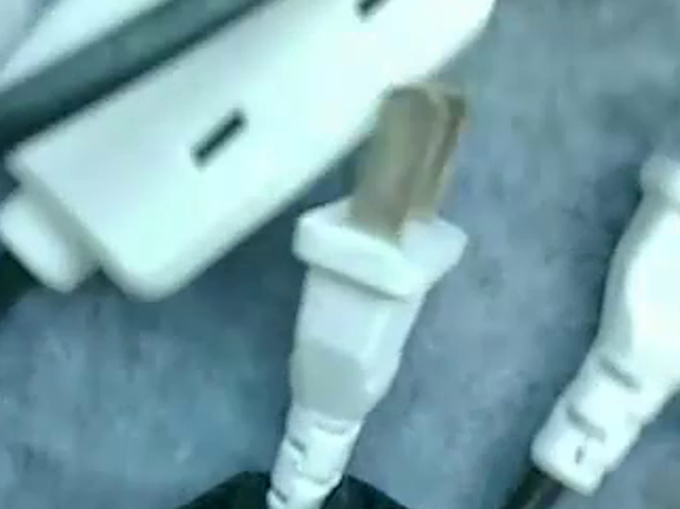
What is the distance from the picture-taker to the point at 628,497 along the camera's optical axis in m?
0.123

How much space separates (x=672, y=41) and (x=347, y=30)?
0.042m

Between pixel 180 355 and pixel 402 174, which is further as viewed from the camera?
pixel 180 355

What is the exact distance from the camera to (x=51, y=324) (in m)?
0.124

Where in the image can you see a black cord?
(91, 66)

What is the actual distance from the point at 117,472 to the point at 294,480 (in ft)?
0.087

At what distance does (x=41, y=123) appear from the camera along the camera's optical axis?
9.5cm

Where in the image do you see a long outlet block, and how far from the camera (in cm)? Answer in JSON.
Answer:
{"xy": [303, 64], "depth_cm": 10.2}

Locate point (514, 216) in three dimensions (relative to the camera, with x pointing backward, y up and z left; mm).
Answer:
(-120, 5, -22)

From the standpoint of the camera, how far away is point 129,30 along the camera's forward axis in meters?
0.095

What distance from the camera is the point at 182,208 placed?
0.105m

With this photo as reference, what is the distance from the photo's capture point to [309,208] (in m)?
0.122

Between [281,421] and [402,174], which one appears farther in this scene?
[281,421]

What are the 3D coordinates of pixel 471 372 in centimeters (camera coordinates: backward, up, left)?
(-12.2, -1.5, -1.7)

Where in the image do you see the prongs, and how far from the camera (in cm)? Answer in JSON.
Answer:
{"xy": [406, 155], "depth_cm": 9.9}

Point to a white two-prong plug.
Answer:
(364, 281)

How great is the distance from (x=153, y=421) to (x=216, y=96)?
0.151 feet

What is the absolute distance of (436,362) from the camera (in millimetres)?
122

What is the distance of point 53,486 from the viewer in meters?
0.126

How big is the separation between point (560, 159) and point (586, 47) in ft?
0.044
